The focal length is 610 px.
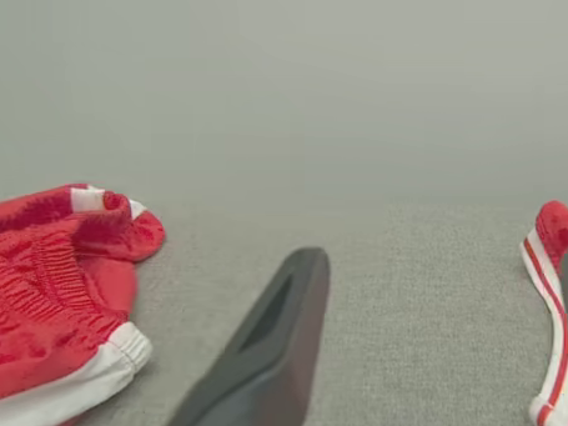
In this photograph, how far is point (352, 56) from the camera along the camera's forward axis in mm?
703

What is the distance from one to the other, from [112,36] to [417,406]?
629 millimetres

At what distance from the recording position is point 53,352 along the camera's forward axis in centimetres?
26.5

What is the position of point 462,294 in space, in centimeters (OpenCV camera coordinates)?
(9.6, 4.5, 32.6)

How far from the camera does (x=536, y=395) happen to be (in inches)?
9.80

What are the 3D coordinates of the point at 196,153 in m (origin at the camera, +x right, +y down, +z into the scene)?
(-0.100, -0.072, 0.807)

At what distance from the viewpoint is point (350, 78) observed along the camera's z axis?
28.14 inches

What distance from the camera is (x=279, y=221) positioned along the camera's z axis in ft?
1.461

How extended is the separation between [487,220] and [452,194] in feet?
1.096

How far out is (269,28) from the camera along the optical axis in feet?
2.346

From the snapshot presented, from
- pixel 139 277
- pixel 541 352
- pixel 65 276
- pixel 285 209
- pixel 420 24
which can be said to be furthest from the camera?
pixel 420 24

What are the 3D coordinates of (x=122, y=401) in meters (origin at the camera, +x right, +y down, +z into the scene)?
(-0.067, 0.082, 0.291)

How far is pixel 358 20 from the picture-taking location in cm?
68.4

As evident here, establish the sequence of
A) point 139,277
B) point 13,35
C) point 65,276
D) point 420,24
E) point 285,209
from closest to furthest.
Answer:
point 65,276, point 139,277, point 285,209, point 420,24, point 13,35

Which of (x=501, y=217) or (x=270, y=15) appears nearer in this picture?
(x=501, y=217)

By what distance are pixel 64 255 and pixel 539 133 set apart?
54.4 cm

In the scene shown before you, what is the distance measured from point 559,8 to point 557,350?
0.486m

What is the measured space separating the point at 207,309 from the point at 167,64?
48.0cm

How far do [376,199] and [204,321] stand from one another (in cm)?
46.9

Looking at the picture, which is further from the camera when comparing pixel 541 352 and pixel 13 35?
pixel 13 35

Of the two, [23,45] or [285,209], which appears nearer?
[285,209]

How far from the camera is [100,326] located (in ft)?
0.957

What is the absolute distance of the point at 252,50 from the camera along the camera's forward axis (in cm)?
73.0
